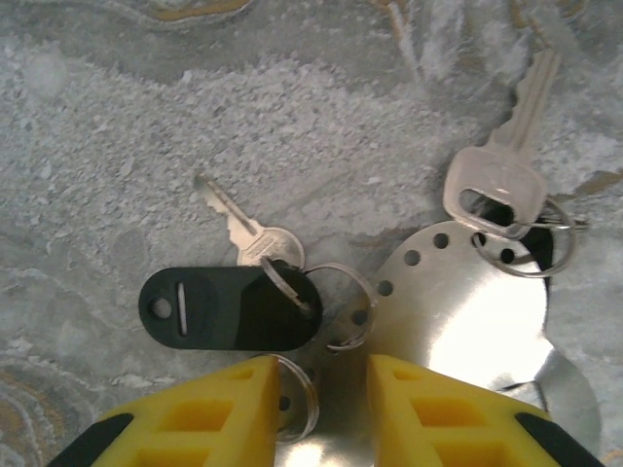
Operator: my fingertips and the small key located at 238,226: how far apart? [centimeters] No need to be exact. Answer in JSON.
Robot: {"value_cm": 4}
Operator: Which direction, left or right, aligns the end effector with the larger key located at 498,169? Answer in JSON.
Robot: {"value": "right"}
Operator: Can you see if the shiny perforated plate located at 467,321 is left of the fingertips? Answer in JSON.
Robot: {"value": false}
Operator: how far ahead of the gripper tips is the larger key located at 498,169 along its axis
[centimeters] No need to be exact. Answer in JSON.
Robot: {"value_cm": 3}
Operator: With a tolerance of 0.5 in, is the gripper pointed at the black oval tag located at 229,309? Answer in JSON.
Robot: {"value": false}
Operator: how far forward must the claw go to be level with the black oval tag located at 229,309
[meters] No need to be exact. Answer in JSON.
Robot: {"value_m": 0.01}
